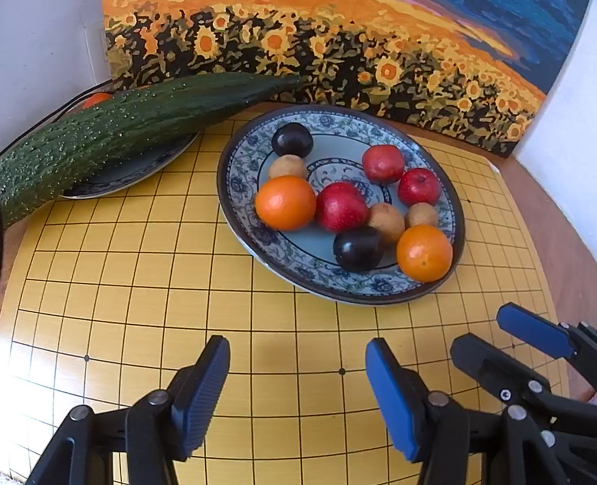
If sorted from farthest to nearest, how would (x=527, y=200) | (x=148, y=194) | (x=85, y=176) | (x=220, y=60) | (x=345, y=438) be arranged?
(x=527, y=200), (x=220, y=60), (x=148, y=194), (x=85, y=176), (x=345, y=438)

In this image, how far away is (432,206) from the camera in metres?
0.170

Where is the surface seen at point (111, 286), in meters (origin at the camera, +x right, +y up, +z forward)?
(-0.109, -0.023, 0.138)

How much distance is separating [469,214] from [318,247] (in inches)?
6.00

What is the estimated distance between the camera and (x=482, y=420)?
0.059m

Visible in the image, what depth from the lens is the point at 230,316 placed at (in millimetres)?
142

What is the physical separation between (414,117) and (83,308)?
34.1 centimetres

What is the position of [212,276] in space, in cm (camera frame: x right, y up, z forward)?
(-4.8, -1.8, 15.2)

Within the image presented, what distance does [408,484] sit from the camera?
0.103 m

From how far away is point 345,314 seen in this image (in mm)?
153

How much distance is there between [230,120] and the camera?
227 mm

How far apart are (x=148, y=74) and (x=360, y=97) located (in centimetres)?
21.3

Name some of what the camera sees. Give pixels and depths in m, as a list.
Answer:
- blue-patterned plate [243, 170]: 0.182 m
- sunflower painting [331, 36]: 0.205 m
- long green cucumber [123, 131]: 0.142 m
- smaller plate [132, 173]: 0.175 m

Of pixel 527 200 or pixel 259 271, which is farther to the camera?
pixel 527 200

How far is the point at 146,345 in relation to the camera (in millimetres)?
126

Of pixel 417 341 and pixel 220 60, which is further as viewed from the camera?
pixel 220 60

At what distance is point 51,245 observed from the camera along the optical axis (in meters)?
0.142

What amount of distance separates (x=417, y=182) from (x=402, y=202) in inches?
0.76
